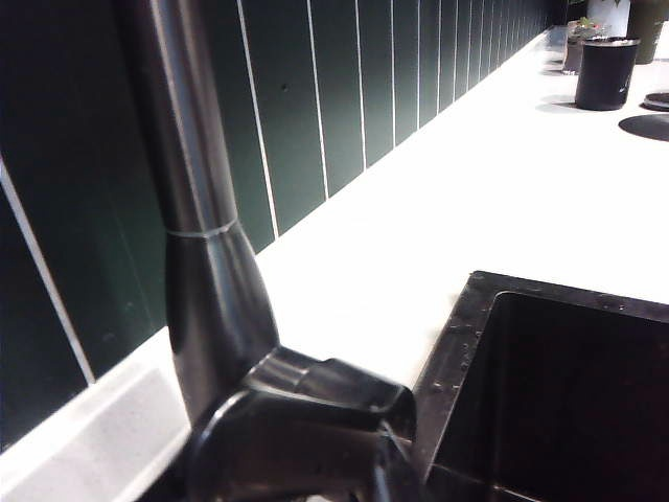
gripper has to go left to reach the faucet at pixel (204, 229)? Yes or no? yes
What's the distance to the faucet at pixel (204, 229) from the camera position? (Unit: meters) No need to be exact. 0.16
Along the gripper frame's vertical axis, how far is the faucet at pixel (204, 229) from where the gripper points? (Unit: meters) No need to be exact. 0.01 up
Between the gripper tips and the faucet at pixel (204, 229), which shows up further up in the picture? the faucet at pixel (204, 229)
